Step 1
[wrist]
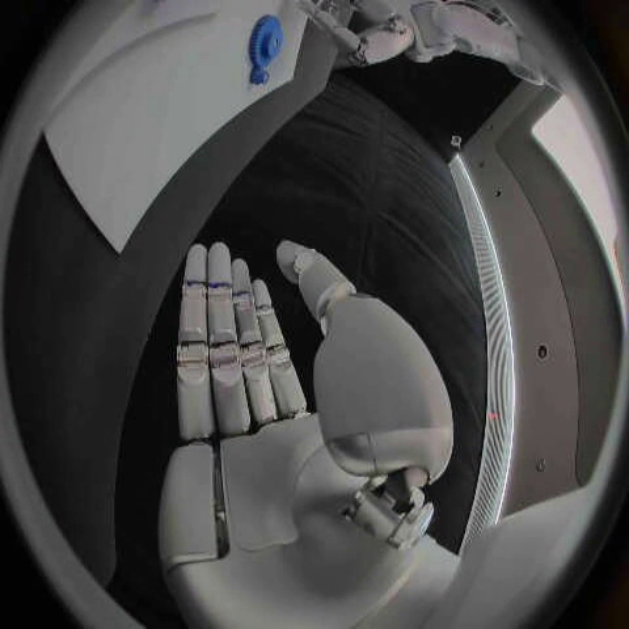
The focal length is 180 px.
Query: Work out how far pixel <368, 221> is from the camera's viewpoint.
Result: 88.8 centimeters
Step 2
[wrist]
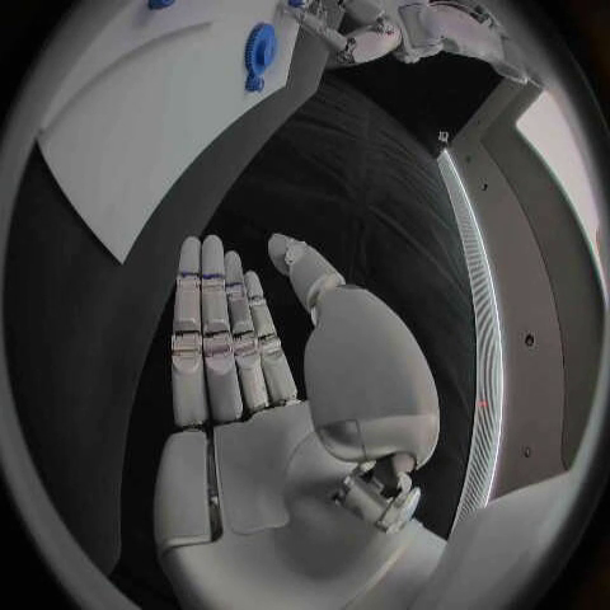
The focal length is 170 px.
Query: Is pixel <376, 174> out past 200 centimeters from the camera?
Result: No
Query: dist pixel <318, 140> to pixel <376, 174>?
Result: 47.9 centimeters
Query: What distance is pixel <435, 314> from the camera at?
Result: 87.3 centimeters
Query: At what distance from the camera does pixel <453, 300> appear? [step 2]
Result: 96.3 centimeters
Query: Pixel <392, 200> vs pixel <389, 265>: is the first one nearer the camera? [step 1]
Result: No
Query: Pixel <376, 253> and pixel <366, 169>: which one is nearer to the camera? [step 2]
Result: Pixel <376, 253>
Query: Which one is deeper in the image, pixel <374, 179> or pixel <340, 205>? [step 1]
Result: Pixel <374, 179>
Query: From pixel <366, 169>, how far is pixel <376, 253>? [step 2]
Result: 60.8 centimeters
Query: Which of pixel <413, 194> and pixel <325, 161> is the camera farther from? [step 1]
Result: Pixel <413, 194>
